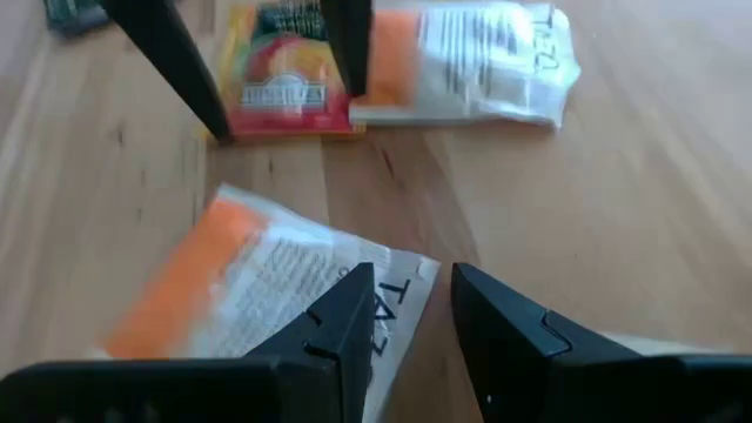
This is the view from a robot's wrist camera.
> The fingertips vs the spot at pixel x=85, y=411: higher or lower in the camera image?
Higher.
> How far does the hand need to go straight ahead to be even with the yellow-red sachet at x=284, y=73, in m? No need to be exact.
0.06 meters.
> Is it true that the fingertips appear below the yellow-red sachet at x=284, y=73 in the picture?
Yes.
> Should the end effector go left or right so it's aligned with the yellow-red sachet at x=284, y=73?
Left.
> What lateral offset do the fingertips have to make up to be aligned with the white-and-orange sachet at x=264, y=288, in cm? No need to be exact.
Left: 5 centimeters.
